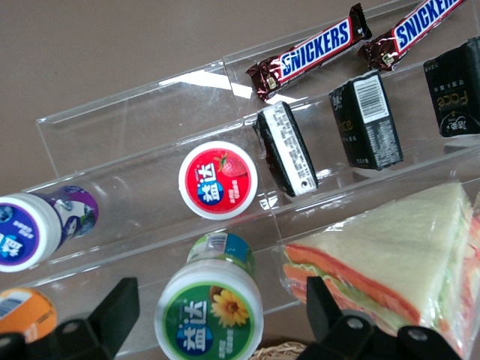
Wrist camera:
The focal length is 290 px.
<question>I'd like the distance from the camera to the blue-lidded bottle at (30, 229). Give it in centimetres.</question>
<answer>about 20.0 cm</answer>
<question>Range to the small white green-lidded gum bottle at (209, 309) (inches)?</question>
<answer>about 5.6 in</answer>
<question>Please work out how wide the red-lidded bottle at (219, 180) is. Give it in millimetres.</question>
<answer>about 54 mm</answer>
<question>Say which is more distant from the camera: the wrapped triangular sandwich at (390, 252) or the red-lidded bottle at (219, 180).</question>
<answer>the red-lidded bottle</answer>
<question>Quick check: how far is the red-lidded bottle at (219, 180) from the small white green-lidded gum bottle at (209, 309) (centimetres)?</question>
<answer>about 8.5 cm</answer>
